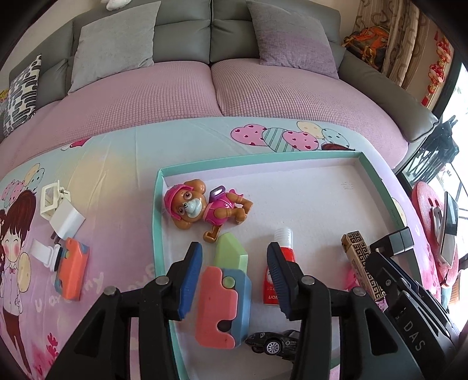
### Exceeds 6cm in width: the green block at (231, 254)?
No.

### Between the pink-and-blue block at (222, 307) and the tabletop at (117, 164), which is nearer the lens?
The pink-and-blue block.

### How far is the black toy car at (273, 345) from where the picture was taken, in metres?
0.098m.

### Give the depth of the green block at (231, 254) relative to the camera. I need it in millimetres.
151mm.

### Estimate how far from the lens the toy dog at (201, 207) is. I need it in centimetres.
15.9cm.

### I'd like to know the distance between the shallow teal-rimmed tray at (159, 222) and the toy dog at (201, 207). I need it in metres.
0.043m.

